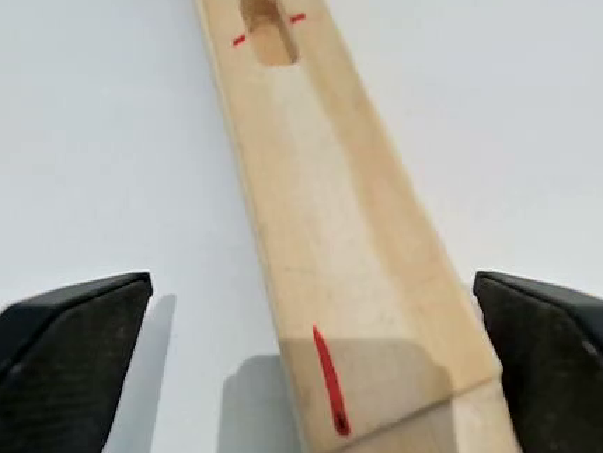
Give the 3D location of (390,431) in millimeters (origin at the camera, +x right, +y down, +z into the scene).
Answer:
(15, 33, 67)

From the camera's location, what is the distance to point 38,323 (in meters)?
0.066

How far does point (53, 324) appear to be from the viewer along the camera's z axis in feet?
0.219

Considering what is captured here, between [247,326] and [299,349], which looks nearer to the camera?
[299,349]

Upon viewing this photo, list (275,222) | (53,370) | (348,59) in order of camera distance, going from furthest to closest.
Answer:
(348,59) > (275,222) > (53,370)

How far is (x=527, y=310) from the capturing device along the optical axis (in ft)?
0.250

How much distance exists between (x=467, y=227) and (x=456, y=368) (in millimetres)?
52

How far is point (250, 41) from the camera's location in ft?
0.396

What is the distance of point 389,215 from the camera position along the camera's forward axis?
3.53 inches

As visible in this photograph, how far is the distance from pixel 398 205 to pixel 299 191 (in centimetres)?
2.2

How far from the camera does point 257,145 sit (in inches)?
4.05

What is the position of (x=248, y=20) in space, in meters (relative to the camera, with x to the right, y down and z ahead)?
(-0.015, -0.059, 0.127)

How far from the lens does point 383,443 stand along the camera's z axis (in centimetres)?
6.6

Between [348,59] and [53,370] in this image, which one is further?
[348,59]

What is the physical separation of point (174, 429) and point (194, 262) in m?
0.043

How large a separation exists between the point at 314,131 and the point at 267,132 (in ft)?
0.038

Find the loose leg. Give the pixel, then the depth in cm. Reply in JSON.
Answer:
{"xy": [283, 132], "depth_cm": 10.4}

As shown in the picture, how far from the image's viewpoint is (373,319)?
0.077 metres
